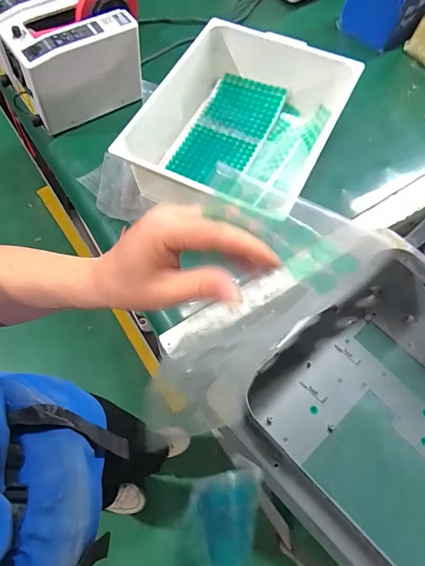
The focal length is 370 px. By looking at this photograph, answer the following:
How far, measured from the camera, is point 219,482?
112.4 centimetres

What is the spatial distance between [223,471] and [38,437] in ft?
2.856

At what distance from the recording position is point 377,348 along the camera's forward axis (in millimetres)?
584

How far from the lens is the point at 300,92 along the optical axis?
727 mm

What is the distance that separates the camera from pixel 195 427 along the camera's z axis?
1153 millimetres

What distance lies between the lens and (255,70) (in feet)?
2.404

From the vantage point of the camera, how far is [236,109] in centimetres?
74.5

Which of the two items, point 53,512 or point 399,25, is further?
point 399,25

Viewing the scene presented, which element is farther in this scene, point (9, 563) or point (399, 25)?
point (399, 25)

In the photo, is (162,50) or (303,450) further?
(162,50)

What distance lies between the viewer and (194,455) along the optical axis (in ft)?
3.729

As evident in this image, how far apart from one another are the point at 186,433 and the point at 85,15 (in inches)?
42.02

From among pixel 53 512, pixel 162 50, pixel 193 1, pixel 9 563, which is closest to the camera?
pixel 9 563

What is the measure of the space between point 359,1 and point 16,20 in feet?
2.282

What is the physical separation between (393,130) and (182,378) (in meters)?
0.875

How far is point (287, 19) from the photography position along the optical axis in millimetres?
935

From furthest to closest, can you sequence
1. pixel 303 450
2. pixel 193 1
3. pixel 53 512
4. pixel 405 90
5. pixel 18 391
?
pixel 193 1
pixel 405 90
pixel 303 450
pixel 18 391
pixel 53 512

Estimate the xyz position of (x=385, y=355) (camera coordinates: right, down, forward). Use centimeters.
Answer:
(25.2, 11.2, 58.2)

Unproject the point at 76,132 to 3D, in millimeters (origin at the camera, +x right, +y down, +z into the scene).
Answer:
(-274, -293, 728)

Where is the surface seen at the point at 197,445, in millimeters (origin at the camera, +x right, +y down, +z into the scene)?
(-57, 511, 1142)

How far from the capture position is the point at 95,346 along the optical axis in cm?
148.6

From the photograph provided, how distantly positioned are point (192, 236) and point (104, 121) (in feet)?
2.114

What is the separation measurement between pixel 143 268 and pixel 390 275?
1.707ft
